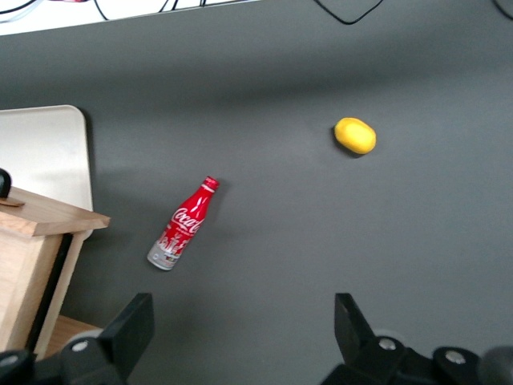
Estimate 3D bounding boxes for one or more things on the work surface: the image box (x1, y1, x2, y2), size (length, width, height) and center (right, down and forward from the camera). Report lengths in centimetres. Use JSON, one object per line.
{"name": "yellow lemon", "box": [334, 117, 376, 155], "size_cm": [7.8, 5.3, 4.8], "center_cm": [18.2, -10.5, 57.7]}

